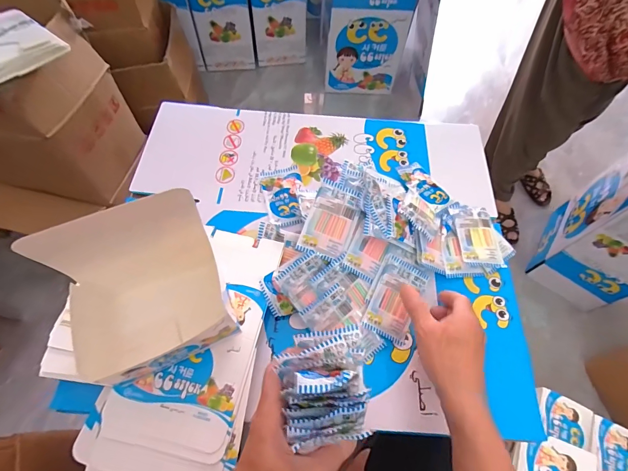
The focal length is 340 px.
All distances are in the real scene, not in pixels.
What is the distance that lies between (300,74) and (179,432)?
1.628m

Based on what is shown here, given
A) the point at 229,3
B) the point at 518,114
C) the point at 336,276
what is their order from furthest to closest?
the point at 229,3 → the point at 518,114 → the point at 336,276

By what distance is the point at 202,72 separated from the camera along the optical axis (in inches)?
57.79

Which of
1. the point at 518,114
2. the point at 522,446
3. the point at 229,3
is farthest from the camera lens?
the point at 229,3

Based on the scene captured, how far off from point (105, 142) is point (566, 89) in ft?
3.673

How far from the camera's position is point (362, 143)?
601mm

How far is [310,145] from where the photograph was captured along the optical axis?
0.598m

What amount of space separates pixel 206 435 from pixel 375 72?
4.589ft

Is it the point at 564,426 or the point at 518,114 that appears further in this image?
the point at 518,114

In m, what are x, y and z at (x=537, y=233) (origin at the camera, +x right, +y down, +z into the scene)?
(0.763, -0.008, 1.176)

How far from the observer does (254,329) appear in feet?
1.396

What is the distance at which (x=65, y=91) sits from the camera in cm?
72.7

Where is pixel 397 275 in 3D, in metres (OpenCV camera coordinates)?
(0.113, 0.054, 0.467)

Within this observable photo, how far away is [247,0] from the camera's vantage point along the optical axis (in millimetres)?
1316

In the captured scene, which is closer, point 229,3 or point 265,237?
point 265,237

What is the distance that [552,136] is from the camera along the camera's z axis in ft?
2.960

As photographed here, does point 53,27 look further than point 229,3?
No

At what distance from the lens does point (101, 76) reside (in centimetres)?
79.8

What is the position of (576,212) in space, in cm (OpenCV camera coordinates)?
(79.7, -7.1, 104.6)

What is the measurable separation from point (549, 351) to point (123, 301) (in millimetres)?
1238

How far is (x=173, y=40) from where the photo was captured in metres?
1.075

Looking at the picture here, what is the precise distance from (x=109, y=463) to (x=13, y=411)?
79.6 centimetres

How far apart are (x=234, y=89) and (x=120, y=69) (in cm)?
63.7
